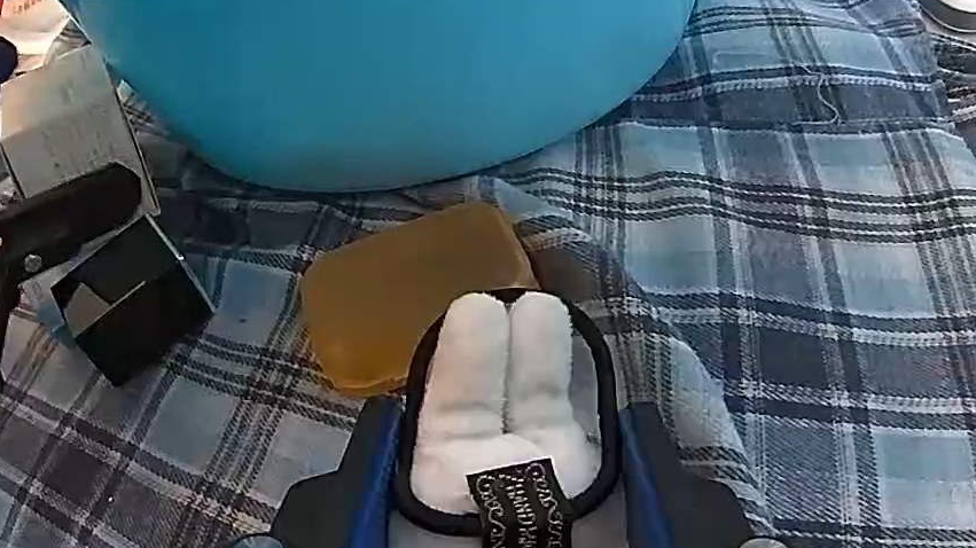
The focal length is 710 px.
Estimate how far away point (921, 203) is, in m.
0.182
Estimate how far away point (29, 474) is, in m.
0.167
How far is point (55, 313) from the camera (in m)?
0.189
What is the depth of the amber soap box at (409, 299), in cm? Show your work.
Real size ≈ 6.1 cm
Edge pixels: (307, 346), (523, 248)
Size in pixels = √((523 − 307)² + (346 − 248)²) = 237 px
Depth = focal length × real size ÷ size in pixels = 710 × 6.1 ÷ 237 = 18.3 cm
